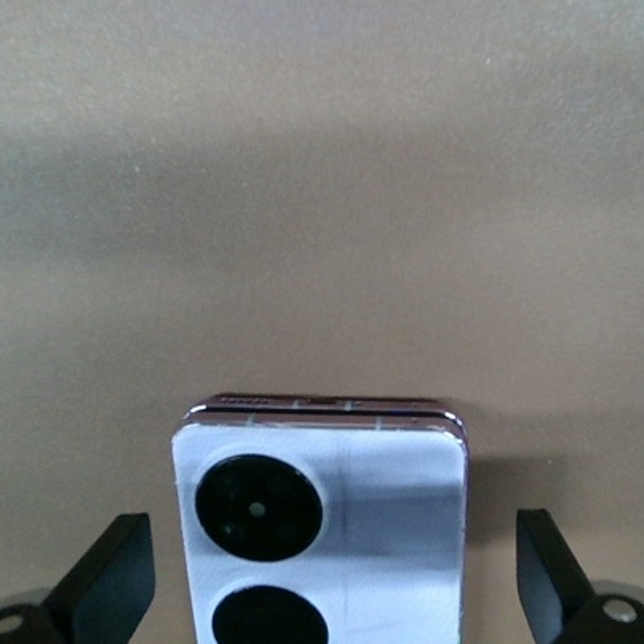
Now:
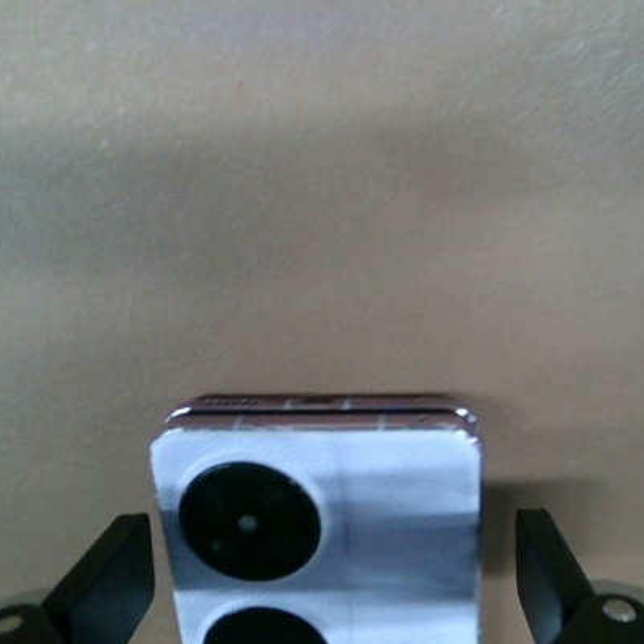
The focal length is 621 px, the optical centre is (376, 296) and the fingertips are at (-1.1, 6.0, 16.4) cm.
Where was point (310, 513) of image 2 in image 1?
[313, 502]
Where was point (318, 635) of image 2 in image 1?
[317, 612]
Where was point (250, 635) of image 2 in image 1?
[254, 611]
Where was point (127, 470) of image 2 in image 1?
[148, 460]
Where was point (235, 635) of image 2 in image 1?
[241, 611]
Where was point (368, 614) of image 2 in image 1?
[362, 594]
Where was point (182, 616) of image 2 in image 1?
[195, 592]
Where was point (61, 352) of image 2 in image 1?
[91, 352]
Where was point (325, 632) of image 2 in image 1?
[322, 610]
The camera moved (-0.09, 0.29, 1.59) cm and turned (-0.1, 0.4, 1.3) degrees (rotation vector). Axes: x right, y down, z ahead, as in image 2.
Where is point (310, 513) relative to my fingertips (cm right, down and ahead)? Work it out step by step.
Match in image 1: (313, 502)
Lens distortion: small, but the point shifts too little to triangulate reliably
Estimated depth ≈ 13.5 cm
Right of the camera = (x - centre x) × depth / focal length = (310 - 376) × 13.5 / 621 = -1.4 cm
Down from the camera = (y - centre y) × depth / focal length = (513 - 296) × 13.5 / 621 = 4.7 cm
Offset = (right, down, depth) - fingertips = (-1.4, 4.7, 13.5) - (-1.1, 6.0, 16.4) = (-0.3, -1.3, -2.9) cm
Is that point where the fingertips would close? maybe
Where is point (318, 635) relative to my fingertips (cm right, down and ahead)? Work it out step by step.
Match in image 1: (317, 612)
Lens distortion: small
With the camera's turn undone = (317, 612) rotated by (0.1, -0.4, -1.3) degrees = (320, 612)
Parallax in y = 612 - 635 = -23 px
Pixels from centre = 612 - 296 = 316 px
Depth = (focal length × move down - pixels from centre × move ahead) / parallax = (621 × 0.29 - 316 × 1.59) / (-23) = (180.09 - 502.44) / (-23) = -322.35 / (-23) = 14.0 cm
Right of the camera = (x - centre x) × depth / focal length = (318 - 376) × 14.0 / 621 = -1.3 cm
Down from the camera = (y - centre y) × depth / focal length = (635 - 296) × 14.0 / 621 = 7.6 cm
Offset = (right, down, depth) - fingertips = (-1.3, 7.6, 14.0) - (-1.1, 6.0, 16.4) = (-0.2, 1.6, -2.4) cm
Is that point where the fingertips would close? maybe
